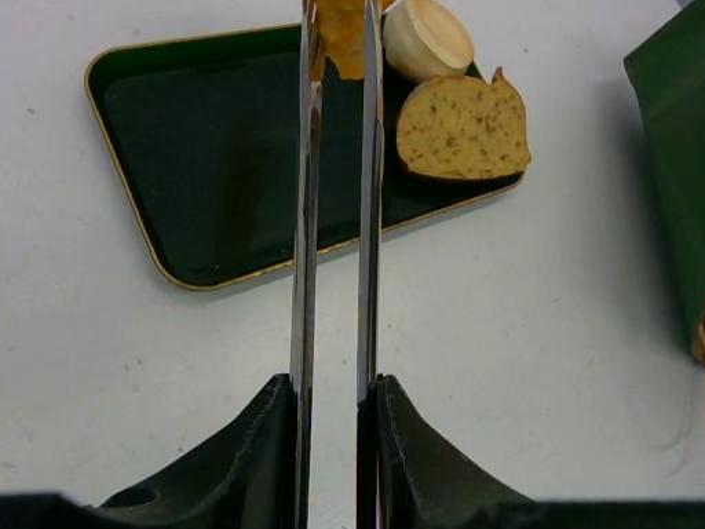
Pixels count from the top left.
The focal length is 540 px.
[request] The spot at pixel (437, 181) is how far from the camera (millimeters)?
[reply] 429 mm
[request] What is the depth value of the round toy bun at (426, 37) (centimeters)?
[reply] 42.0 cm
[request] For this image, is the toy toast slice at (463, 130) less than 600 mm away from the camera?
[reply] Yes
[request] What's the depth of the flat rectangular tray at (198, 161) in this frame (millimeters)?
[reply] 380 mm
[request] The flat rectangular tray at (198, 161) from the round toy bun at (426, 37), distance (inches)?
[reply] 7.8 in
